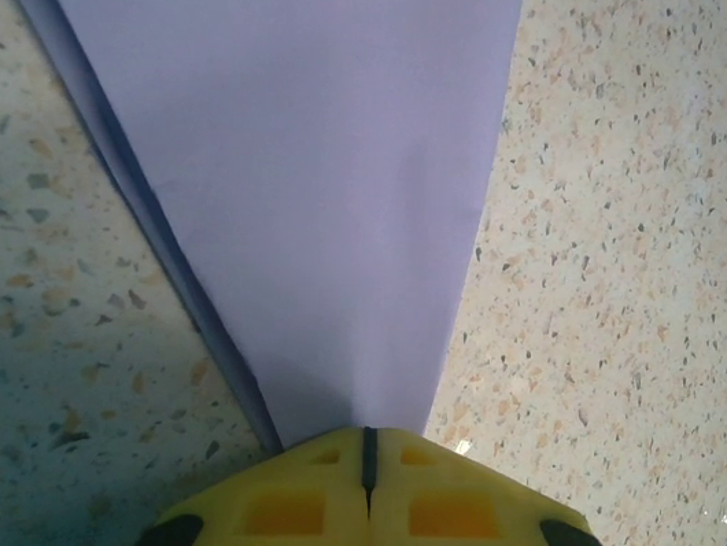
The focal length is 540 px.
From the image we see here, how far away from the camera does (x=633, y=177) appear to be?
0.14 m

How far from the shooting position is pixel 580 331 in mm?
132

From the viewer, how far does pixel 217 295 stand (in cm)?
7.7

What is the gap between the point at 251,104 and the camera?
7.5 cm

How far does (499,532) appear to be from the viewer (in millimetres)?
62

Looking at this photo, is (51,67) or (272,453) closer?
(51,67)

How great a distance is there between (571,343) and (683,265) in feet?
0.19

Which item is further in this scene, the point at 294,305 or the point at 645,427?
the point at 645,427

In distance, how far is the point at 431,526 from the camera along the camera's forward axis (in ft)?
0.23

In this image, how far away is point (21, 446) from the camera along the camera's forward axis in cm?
6.6

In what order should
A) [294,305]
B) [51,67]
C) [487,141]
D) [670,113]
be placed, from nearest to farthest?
1. [51,67]
2. [294,305]
3. [487,141]
4. [670,113]

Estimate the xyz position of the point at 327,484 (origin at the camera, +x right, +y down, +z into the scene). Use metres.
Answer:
(-0.005, 0.028, 0.072)

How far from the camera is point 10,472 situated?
0.07 m

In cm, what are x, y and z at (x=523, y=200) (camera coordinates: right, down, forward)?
(3.4, -1.5, 11.4)

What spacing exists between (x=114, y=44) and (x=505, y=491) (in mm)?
75

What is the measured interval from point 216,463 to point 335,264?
3.5cm

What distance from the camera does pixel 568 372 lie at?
131mm

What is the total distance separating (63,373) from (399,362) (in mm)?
54

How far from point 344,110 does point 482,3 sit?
0.127 ft

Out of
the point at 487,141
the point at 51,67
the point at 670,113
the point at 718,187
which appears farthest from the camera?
the point at 718,187

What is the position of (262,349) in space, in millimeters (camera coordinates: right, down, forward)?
(-15, 12, 82)

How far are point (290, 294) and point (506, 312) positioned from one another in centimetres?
5.3

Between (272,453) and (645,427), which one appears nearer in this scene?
(272,453)
